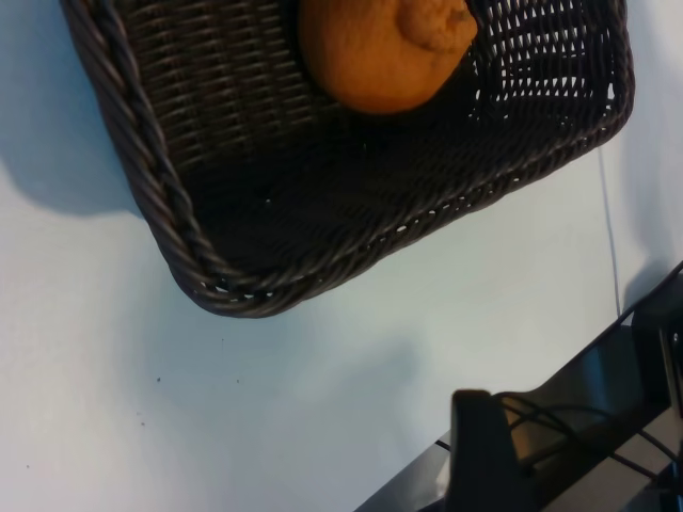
### Tell me which of point (x=84, y=277) and point (x=120, y=95) is more distant from the lens.
A. point (x=84, y=277) B. point (x=120, y=95)
A

### please estimate depth for point (x=243, y=45)
A. 5 inches B. 2 inches C. 10 inches
C

### How far is point (x=126, y=16) from where the picture was taken?
A. 9 inches B. 4 inches C. 19 inches
A

### Would point (x=458, y=248) be farther from the viewpoint than point (x=261, y=314)?
A. Yes B. No
A

### Taking 22 inches as the threshold, is point (x=392, y=90) beyond it from the camera?
A. No B. Yes
A

### Give the 3D distance separating point (x=120, y=95) and point (x=243, y=45).
A. 6 inches B. 4 inches
B

